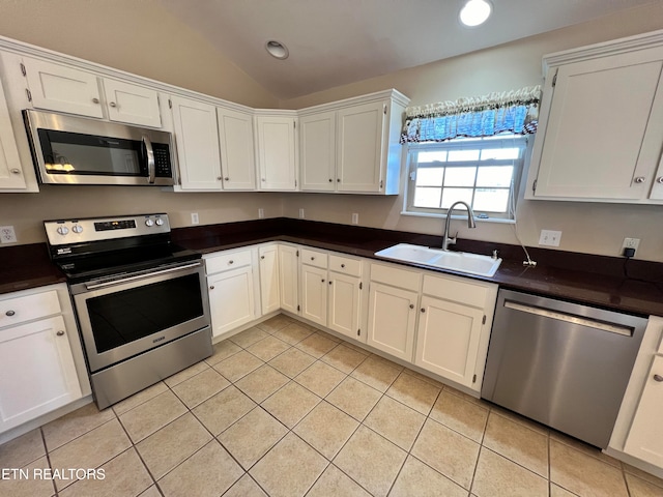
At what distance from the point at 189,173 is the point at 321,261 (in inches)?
54.5

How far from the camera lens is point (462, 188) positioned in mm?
2311

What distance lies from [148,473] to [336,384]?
1.18 m

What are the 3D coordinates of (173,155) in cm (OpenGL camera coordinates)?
(-127, 74, -218)

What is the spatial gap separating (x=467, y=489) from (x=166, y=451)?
5.30 feet

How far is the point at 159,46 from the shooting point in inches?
90.5

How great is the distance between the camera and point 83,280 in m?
1.59

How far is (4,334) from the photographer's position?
1.43 metres

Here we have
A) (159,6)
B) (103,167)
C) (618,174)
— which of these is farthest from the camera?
(159,6)

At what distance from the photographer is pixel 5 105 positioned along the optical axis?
59.6 inches

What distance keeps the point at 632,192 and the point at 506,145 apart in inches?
31.7

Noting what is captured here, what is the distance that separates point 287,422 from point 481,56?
290 centimetres

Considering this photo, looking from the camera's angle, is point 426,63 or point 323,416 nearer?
point 323,416

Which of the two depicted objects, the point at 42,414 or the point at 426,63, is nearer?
the point at 42,414

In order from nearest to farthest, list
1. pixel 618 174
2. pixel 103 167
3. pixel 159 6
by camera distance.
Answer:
1. pixel 618 174
2. pixel 103 167
3. pixel 159 6

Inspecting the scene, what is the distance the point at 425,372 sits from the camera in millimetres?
2129

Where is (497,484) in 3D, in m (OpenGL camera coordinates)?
(0.84, -1.20, -1.38)

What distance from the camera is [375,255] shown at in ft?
7.14

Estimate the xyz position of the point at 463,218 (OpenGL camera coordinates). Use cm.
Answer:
(110, 25, -227)

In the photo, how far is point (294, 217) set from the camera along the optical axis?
11.4 feet

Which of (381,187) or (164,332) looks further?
(381,187)

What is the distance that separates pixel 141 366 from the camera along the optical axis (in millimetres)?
1919

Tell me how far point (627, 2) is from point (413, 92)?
1.26 m
